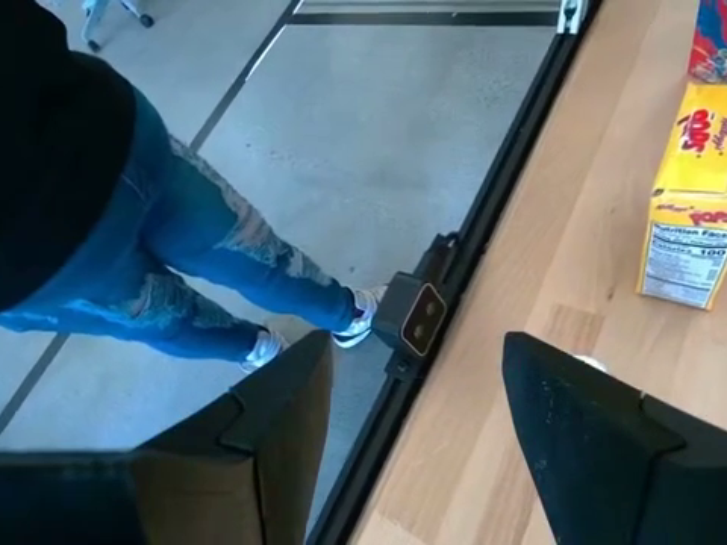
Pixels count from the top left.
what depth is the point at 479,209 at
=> Approximately 0.401 meters.
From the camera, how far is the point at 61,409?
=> Approximately 1.690 meters.
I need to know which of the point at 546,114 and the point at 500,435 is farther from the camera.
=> The point at 546,114.
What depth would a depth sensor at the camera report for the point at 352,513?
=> Approximately 0.335 meters.
